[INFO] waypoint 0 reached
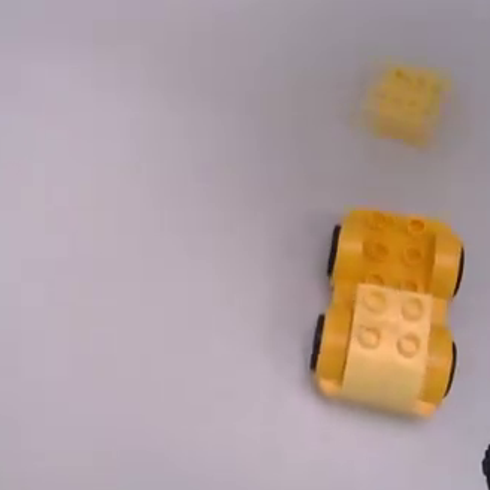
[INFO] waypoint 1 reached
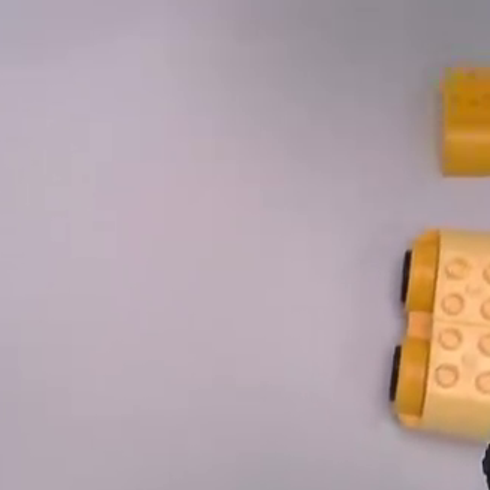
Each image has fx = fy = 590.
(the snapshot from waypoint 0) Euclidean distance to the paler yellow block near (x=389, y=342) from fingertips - 0.165 m
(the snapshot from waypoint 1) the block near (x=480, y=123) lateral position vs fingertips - right by 0.140 m
